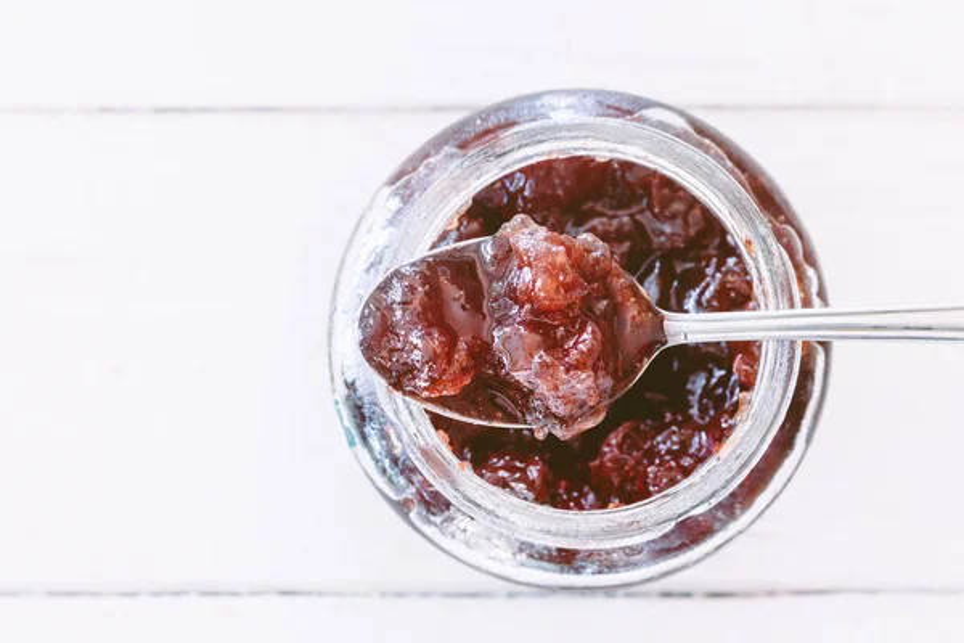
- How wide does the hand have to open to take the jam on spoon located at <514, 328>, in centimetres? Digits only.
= 2.9
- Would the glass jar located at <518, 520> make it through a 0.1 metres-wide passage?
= yes
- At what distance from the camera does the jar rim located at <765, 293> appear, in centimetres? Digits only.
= 24.6
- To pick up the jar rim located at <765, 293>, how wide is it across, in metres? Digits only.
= 0.062
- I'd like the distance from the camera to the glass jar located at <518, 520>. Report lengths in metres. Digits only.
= 0.245
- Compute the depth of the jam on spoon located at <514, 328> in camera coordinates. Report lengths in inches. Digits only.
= 9.3
